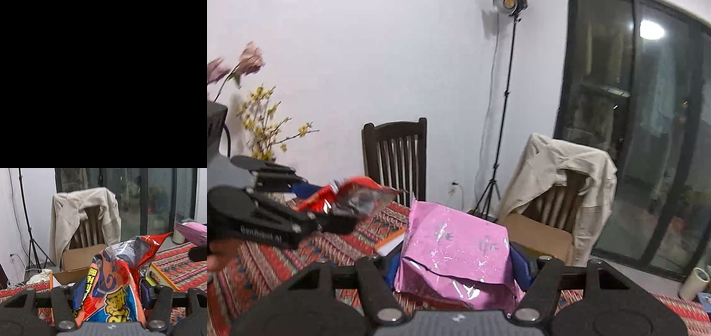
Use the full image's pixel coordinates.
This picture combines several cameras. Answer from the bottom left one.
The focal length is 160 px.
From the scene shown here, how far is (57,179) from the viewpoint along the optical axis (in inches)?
63.10

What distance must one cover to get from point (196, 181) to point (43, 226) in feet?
8.399

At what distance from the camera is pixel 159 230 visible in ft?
7.983

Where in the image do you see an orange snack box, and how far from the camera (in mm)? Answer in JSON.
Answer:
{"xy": [163, 278], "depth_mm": 430}

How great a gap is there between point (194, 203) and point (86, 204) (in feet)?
7.384

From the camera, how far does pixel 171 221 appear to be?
238.0 centimetres

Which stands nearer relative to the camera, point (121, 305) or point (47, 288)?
point (121, 305)

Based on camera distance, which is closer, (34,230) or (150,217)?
(34,230)

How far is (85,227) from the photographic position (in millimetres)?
1203

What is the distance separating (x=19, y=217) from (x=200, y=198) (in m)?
2.802

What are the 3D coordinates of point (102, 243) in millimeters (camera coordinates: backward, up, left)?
(-1274, 67, 7)

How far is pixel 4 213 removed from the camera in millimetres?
1157

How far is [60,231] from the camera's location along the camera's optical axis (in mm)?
1107

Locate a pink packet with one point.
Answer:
[201,233]

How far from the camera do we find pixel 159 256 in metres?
0.652

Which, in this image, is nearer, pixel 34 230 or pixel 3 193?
pixel 3 193

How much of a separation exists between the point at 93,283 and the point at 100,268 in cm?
1.5

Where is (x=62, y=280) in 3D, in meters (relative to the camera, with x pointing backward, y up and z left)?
(-0.503, -0.097, 0.138)

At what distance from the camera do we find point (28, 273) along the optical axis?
1716mm
